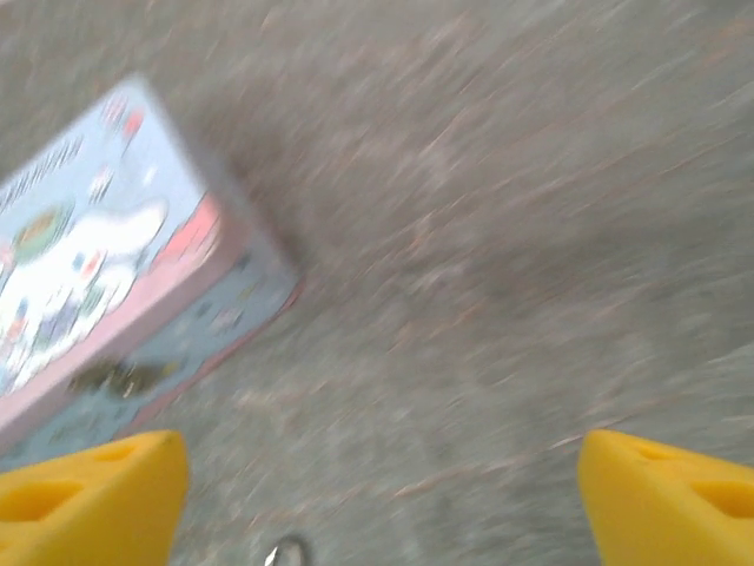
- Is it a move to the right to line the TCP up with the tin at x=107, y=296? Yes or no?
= No
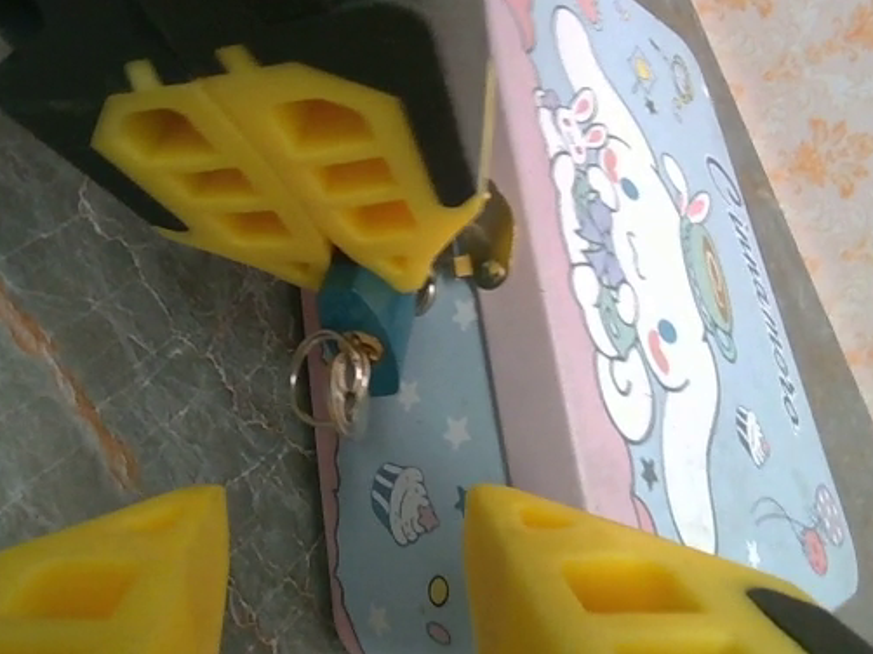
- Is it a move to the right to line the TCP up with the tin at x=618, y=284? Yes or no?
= Yes
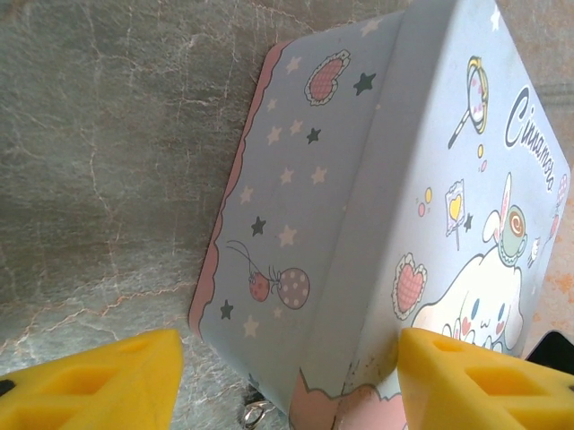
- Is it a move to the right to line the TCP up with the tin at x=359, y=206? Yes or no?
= Yes
